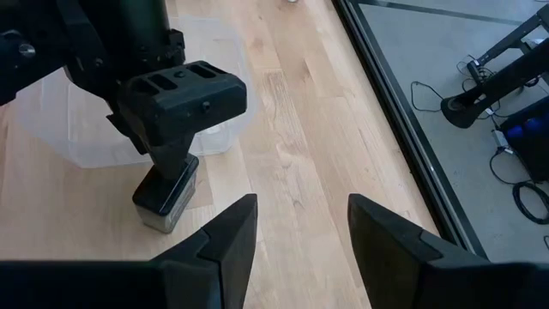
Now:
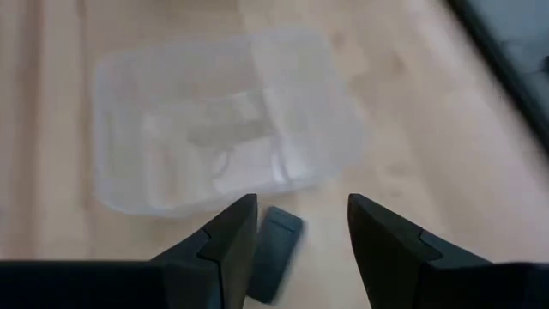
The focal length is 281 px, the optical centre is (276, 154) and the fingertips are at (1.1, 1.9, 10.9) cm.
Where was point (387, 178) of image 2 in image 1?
[286, 154]
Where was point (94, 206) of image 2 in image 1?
[11, 131]
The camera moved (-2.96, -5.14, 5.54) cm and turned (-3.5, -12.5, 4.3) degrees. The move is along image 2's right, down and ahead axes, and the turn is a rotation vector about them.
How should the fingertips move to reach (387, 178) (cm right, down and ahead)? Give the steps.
Same point in image 1: (286, 154)
Lens distortion: small
With the camera's turn undone = (286, 154) rotated by (3.5, 12.5, -4.3) degrees = (348, 133)
Disparity in y = 133 - 178 = -45 px
Pixels from centre = 133 - 154 = -21 px
Depth = (focal length × move down - pixels from centre × move ahead) / disparity = (281 × (-5.14) - (-21) × 5.54) / (-45) = (-1444.34 - (-116.34)) / (-45) = -1328 / (-45) = 29.5 cm
Right of the camera = (x - centre x) × depth / focal length = (387 - 276) × 29.5 / 281 = 11.7 cm
Down from the camera = (y - centre y) × depth / focal length = (178 - 154) × 29.5 / 281 = 2.5 cm
From the fingertips = (right, down, depth) - fingertips = (11.7, 2.5, 29.5) - (1.1, 1.9, 10.9) = (10.6, 0.6, 18.6) cm
Would the fingertips close on that exact spot? no
